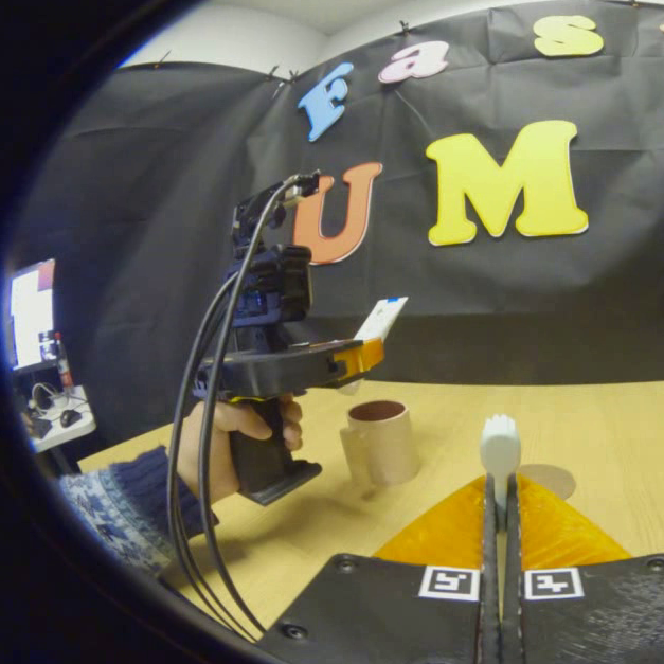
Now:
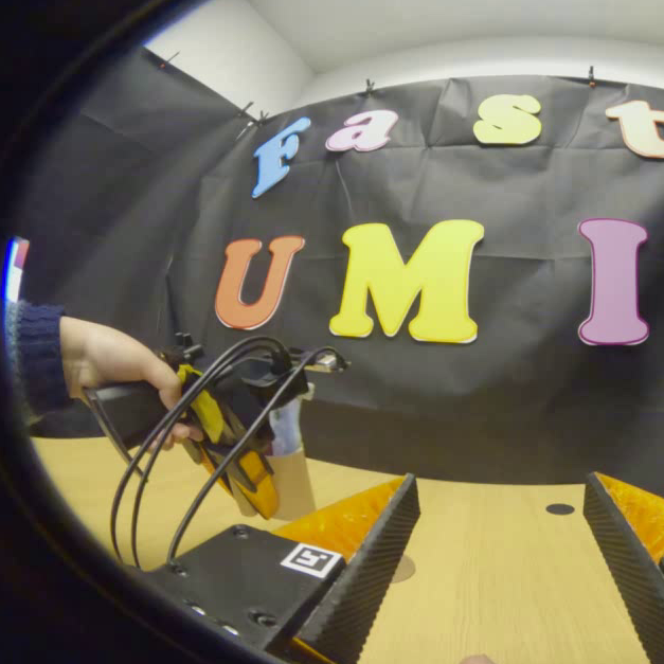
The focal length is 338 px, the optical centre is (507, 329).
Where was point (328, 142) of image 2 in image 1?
[381, 76]
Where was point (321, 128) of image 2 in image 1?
[366, 69]
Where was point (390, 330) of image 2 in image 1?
[496, 231]
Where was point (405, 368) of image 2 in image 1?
[517, 266]
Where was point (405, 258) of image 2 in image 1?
[498, 161]
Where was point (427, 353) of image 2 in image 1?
[538, 248]
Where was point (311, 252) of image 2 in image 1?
[393, 173]
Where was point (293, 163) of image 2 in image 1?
[347, 102]
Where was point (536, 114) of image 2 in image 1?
[593, 30]
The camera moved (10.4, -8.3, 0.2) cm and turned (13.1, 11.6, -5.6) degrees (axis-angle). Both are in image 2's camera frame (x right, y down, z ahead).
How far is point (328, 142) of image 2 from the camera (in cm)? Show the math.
Same point in image 1: (381, 76)
Lens distortion: too large to triangulate
Depth by eye ≈ 82.1 cm
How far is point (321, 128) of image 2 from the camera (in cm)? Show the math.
Same point in image 1: (366, 69)
Lens distortion: too large to triangulate
Depth by eye ≈ 83.9 cm
